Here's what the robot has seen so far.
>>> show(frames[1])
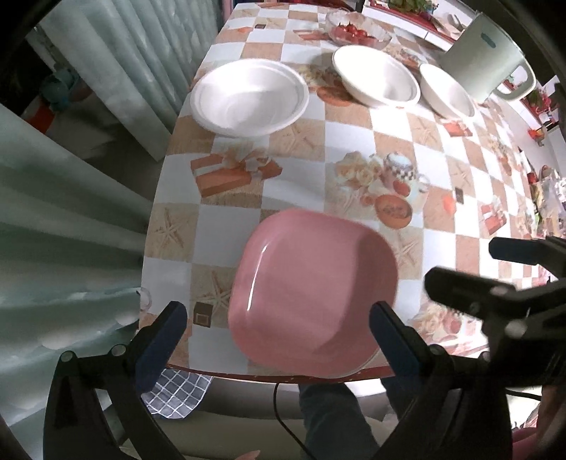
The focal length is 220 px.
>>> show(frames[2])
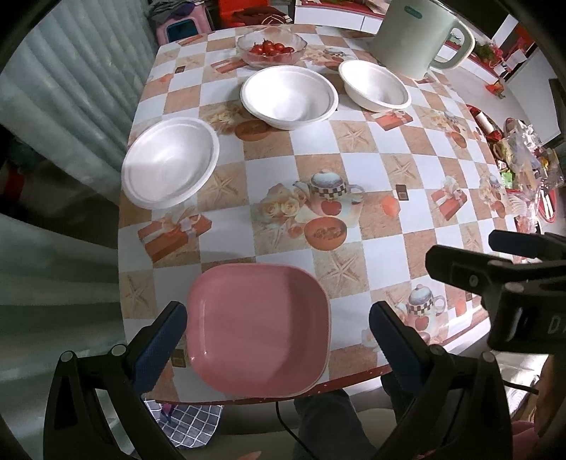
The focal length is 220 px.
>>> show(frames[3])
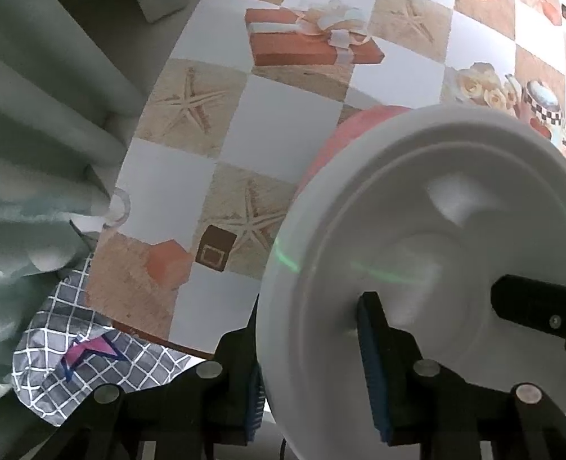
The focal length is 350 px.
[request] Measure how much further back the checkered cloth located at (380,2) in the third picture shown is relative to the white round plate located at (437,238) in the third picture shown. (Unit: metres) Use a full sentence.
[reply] The front-to-back separation from the white round plate located at (437,238) in the third picture shown back to the checkered cloth located at (380,2) in the third picture shown is 0.093 m.
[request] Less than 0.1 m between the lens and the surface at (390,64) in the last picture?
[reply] no
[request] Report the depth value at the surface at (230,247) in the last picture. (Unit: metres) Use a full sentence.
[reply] The surface at (230,247) in the last picture appears at a camera distance of 0.213 m.
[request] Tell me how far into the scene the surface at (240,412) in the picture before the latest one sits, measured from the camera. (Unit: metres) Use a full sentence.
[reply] In camera coordinates, the surface at (240,412) in the picture before the latest one has a depth of 0.632 m.
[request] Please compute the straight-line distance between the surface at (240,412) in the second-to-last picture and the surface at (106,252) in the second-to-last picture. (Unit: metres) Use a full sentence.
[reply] The Euclidean distance from the surface at (240,412) in the second-to-last picture to the surface at (106,252) in the second-to-last picture measures 0.746 m.
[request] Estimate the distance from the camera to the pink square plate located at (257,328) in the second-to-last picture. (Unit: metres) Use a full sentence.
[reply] Judging by eye, the pink square plate located at (257,328) in the second-to-last picture is 0.222 m from the camera.
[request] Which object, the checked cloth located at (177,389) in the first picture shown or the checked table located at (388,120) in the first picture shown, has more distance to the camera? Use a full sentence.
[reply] Of the checked cloth located at (177,389) in the first picture shown and the checked table located at (388,120) in the first picture shown, the one farther from the camera is the checked cloth.
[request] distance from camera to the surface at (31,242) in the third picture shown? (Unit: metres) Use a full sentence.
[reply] The distance from the camera to the surface at (31,242) in the third picture shown comes out to 0.540 m.
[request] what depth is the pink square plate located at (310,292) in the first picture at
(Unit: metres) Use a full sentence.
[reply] The pink square plate located at (310,292) in the first picture is at a depth of 0.201 m.
